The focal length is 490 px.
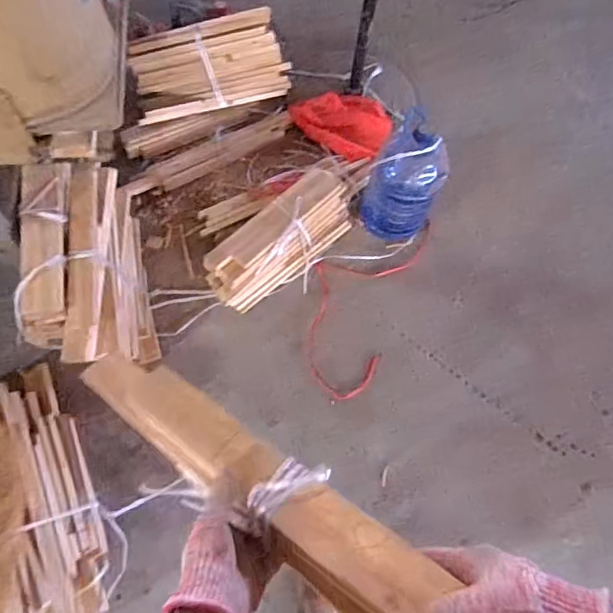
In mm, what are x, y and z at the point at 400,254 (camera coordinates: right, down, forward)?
(272, -150, 1422)

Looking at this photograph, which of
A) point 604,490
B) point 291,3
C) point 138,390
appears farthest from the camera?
point 291,3

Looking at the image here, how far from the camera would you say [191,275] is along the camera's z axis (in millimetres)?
1356

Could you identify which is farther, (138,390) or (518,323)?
(518,323)

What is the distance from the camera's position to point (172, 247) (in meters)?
1.381

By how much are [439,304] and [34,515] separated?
1.066 meters

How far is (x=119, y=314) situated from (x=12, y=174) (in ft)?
1.268

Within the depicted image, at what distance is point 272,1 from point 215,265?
118.0cm

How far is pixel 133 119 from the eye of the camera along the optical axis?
1451 mm

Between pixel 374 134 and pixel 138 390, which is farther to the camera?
pixel 374 134

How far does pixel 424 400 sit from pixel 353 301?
32.7cm

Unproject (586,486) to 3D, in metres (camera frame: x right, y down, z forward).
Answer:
(0.694, 0.445, 1.213)

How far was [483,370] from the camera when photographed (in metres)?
1.300

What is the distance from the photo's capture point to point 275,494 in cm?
47.1

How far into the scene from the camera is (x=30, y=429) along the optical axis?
1.053 meters

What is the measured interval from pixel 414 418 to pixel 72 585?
86.8cm

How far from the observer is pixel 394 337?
1346mm

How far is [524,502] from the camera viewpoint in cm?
121.7

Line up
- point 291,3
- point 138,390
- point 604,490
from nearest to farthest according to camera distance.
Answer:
point 138,390, point 604,490, point 291,3

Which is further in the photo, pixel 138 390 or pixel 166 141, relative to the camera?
pixel 166 141

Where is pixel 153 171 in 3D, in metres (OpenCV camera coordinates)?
(-0.449, -0.396, 1.440)

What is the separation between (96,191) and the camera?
1142mm

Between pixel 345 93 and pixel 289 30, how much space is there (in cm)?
44.0
